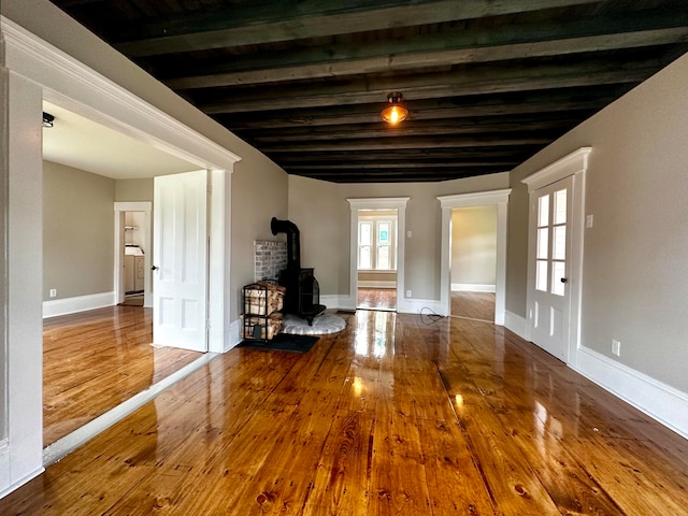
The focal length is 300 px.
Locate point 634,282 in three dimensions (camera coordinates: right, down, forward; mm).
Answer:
(2370, 197, 2412)

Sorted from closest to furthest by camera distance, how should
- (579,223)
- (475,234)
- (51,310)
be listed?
(579,223)
(51,310)
(475,234)

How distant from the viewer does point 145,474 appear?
158 centimetres

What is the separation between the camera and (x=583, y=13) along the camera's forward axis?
6.02 ft

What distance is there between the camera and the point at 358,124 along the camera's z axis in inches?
133

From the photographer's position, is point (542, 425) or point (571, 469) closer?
point (571, 469)

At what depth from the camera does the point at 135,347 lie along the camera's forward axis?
355cm

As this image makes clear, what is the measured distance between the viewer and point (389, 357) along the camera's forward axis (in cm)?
338

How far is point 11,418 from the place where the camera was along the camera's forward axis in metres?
1.45

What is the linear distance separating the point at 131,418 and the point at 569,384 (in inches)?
144

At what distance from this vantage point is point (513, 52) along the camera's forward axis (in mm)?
2027

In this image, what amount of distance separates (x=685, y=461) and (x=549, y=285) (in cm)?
213

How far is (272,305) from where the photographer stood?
3.79m

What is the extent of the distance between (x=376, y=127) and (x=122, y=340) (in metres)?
4.14

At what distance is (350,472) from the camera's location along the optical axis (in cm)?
160

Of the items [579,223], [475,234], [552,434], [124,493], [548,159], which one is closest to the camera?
[124,493]

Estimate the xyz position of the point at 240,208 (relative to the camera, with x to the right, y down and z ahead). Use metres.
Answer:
(-1.28, -0.62, 3.66)

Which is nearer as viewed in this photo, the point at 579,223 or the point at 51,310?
the point at 579,223

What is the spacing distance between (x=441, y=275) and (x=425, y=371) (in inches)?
112

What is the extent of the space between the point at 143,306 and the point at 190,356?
3.41 meters

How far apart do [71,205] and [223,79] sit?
485 centimetres

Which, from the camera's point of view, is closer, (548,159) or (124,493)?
(124,493)

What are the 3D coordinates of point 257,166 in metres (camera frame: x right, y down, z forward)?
(-1.21, -1.29, 4.14)
